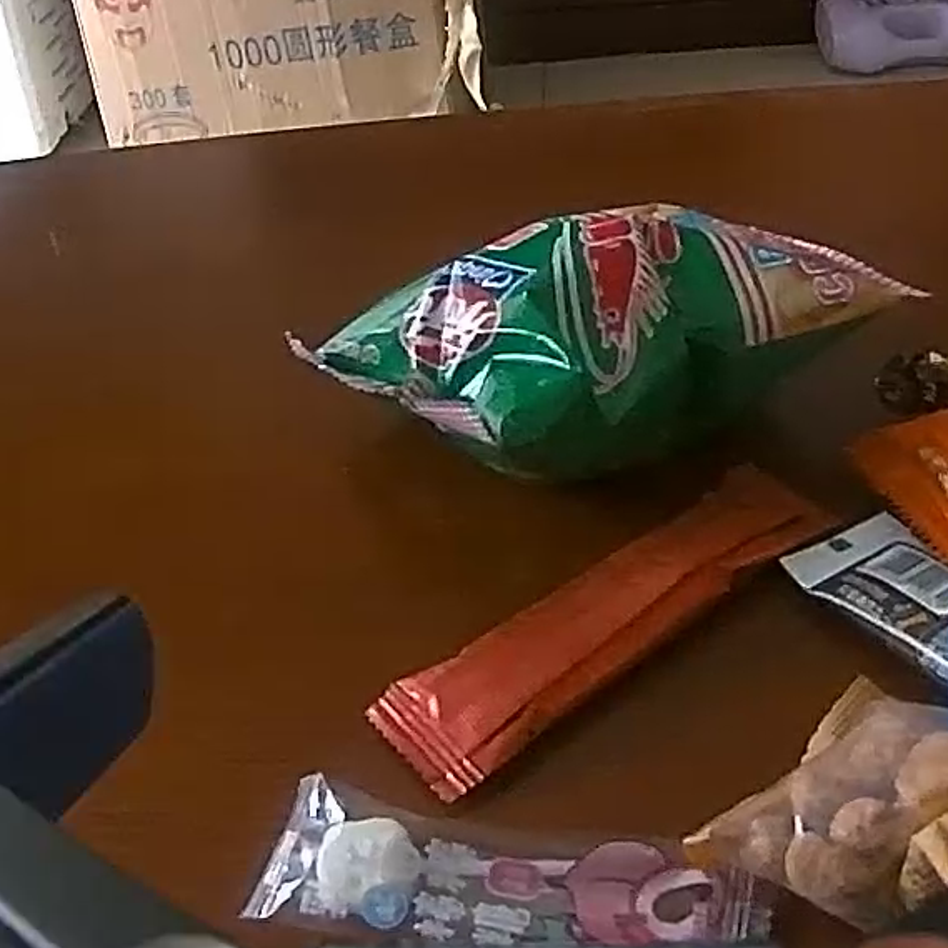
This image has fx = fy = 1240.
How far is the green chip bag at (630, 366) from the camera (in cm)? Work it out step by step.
Physical size ≈ 6.8 cm
Edges: (559, 215), (671, 451)
Apparent size = √((671 − 559)² + (451 − 215)²) = 261 px
Depth = focal length × physical size / apparent size = 1240 × 6.8 / 261 = 32.3 cm
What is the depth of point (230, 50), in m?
1.658
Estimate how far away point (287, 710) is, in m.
0.274
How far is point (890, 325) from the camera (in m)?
0.393
